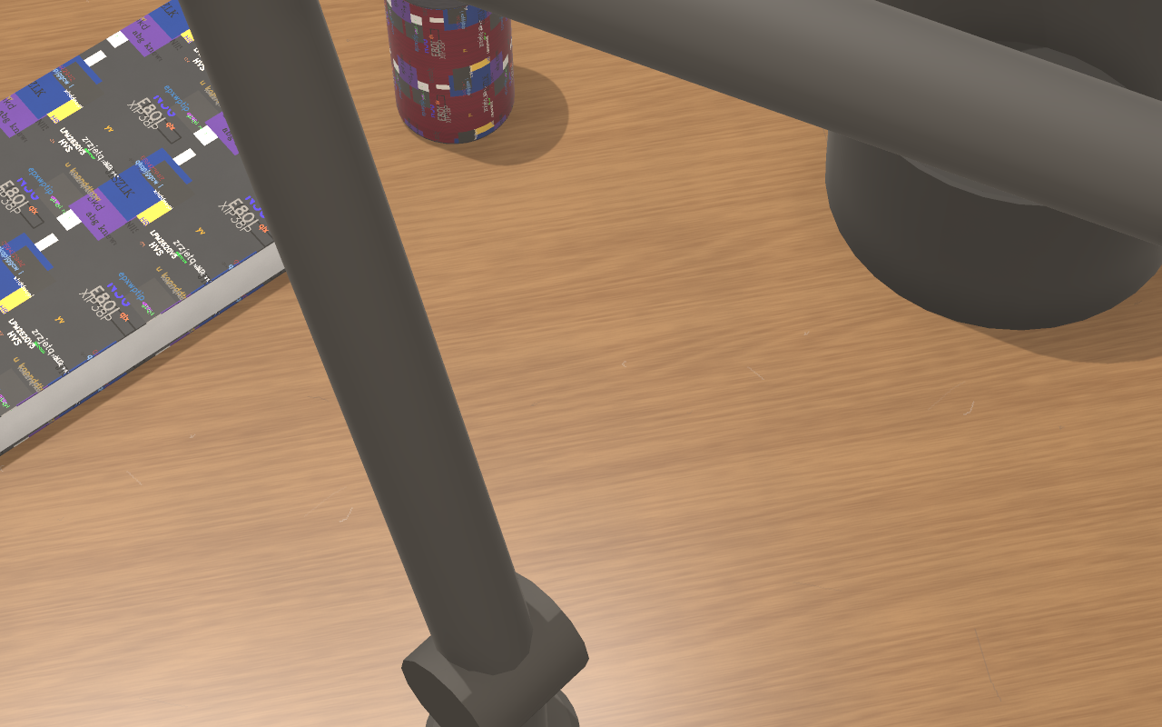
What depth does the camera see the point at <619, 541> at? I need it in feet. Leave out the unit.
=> 4.0
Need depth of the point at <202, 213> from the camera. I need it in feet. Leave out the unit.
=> 4.3
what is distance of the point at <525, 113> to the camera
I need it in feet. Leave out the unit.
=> 4.5
